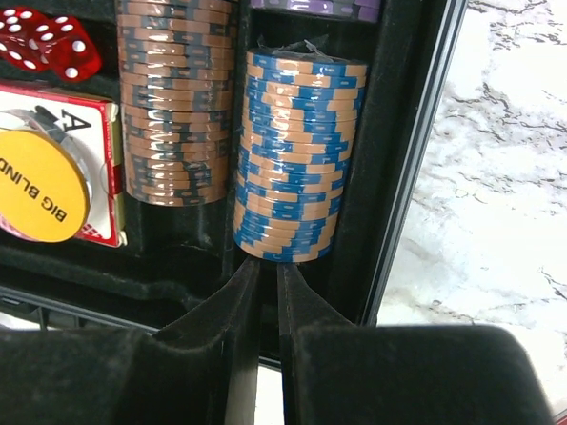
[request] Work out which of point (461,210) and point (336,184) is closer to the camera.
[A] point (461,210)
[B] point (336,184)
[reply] [B]
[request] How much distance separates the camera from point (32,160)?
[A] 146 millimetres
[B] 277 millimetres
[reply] [A]
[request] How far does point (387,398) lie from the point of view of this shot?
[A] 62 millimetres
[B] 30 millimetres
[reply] [B]
